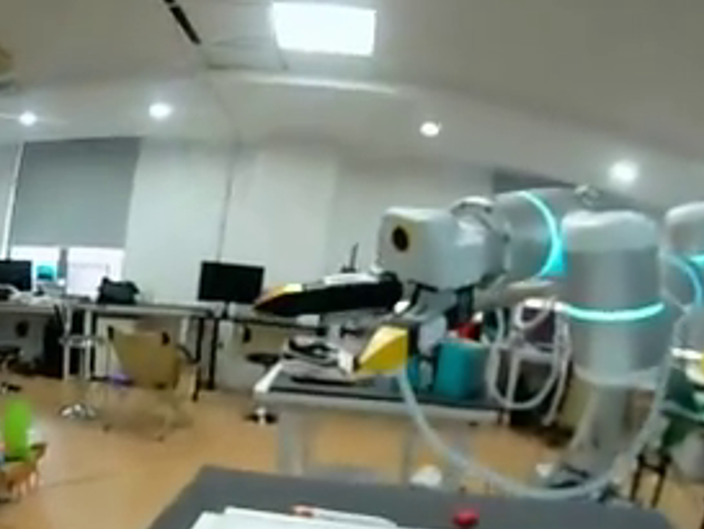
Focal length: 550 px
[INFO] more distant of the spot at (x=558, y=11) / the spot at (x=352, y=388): spot at (x=558, y=11)
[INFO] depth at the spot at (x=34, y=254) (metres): 5.17
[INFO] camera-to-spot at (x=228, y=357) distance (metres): 4.99
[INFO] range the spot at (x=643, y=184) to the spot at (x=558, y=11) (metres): 2.84
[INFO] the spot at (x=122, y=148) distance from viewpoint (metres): 5.29
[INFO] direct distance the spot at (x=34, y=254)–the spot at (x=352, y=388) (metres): 4.98
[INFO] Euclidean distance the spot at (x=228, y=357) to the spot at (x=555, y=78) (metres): 3.64
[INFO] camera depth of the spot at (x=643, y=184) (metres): 4.73
